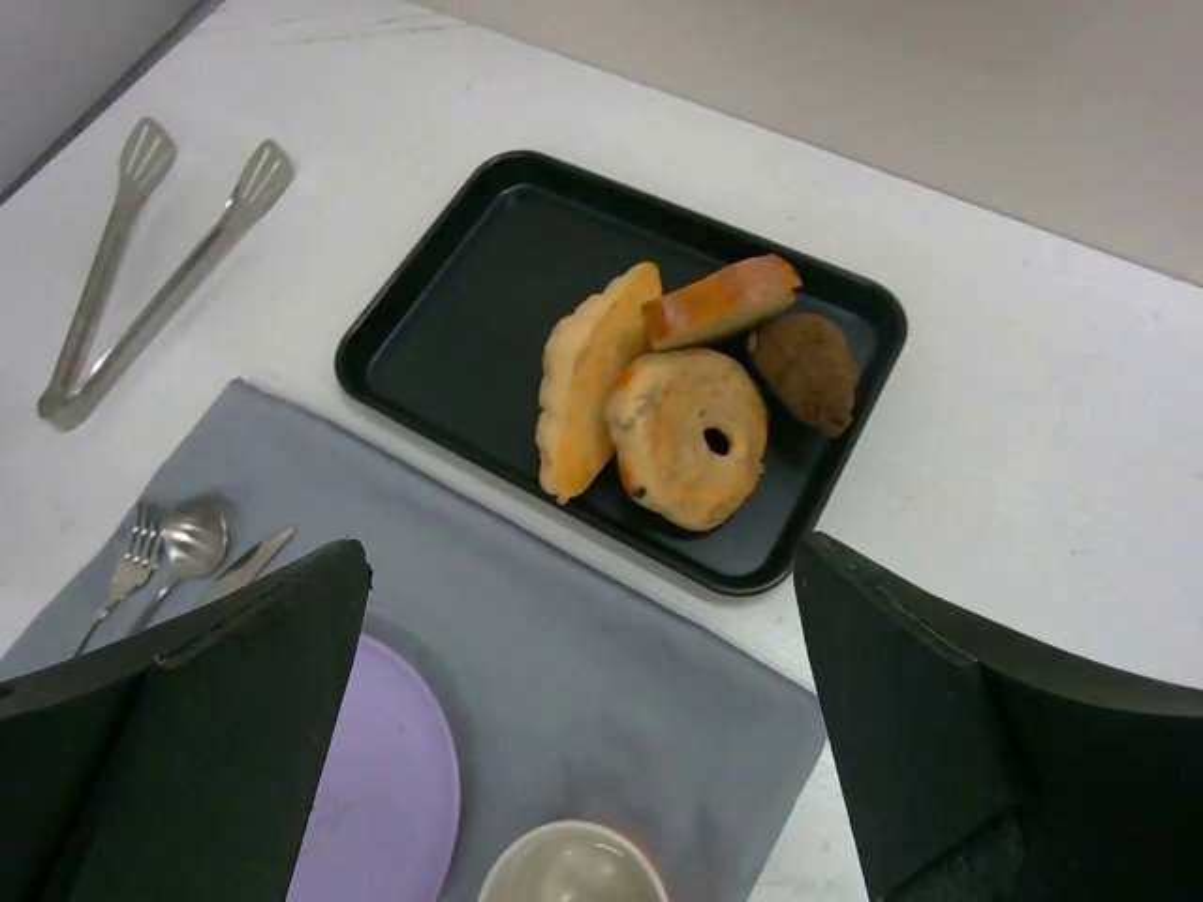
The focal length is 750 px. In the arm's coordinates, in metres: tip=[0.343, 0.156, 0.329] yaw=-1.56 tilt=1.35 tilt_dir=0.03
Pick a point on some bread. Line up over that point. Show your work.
Bread: at (591, 346)
Going straight down, the gripper lands at: (639, 732)
Gap right in the picture: about -0.021 m
Gap up in the picture: about 0.210 m
Picture right, in the arm's axes = (cos(yaw), sin(yaw)) = (cos(-1.56), sin(-1.56)) = (0.011, -1.000)
Picture up, in the arm's axes = (-sin(yaw), cos(yaw)) = (1.000, 0.011)
Move = gap right * picture right + gap up * picture up = -0.021 * (0.011, -1.000) + 0.210 * (1.000, 0.011) = (0.210, 0.023) m
Target = tip + move = (0.343, 0.156) + (0.210, 0.023) = (0.553, 0.179) m
Distance to move = sqrt(0.210^2 + 0.023^2) = 0.211 m
Lined up before the move (within 0.02 m)? 0.211 >= 0.02, so no
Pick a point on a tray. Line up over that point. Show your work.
Tray: at (440, 356)
Going straight down, the gripper lands at: (639, 732)
Gap right in the picture: about -0.135 m
Gap up in the picture: about 0.254 m
Picture right, in the arm's axes = (cos(yaw), sin(yaw)) = (cos(-1.56), sin(-1.56)) = (0.011, -1.000)
Picture up, in the arm's axes = (-sin(yaw), cos(yaw)) = (1.000, 0.011)
Move = gap right * picture right + gap up * picture up = -0.135 * (0.011, -1.000) + 0.254 * (1.000, 0.011) = (0.253, 0.138) m
Target = tip + move = (0.343, 0.156) + (0.253, 0.138) = (0.596, 0.294) m
Distance to move = sqrt(0.253^2 + 0.138^2) = 0.288 m
Lined up before the move (within 0.02 m)? 0.288 >= 0.02, so no
